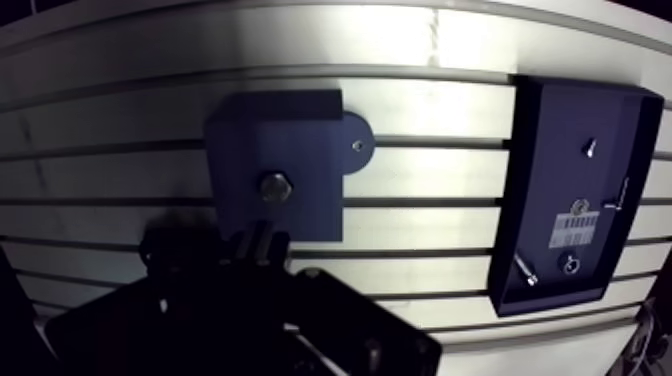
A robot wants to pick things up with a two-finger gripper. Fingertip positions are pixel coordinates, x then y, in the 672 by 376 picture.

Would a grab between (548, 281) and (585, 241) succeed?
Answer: No

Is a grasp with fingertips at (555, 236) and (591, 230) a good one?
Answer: No

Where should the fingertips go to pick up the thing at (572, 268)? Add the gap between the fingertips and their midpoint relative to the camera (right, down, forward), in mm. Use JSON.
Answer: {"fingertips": [[549, 264], [585, 260]], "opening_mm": 44, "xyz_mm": [223, 60, 308]}

